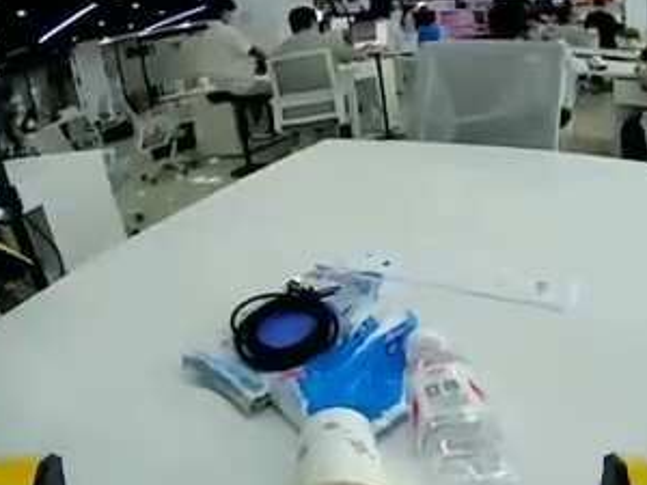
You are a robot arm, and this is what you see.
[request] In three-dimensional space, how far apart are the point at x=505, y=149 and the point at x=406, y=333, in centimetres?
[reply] Roughly 77.3 centimetres.
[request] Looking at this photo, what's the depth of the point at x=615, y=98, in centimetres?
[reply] Roughly 241.8 centimetres.
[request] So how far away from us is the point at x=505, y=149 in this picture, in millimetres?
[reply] Roughly 1015 millimetres.
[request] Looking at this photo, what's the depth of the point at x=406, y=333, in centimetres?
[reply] Roughly 40.2 centimetres.
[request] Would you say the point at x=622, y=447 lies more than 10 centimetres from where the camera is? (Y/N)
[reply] Y.
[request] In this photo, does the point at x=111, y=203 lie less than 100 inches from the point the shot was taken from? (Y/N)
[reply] Y.
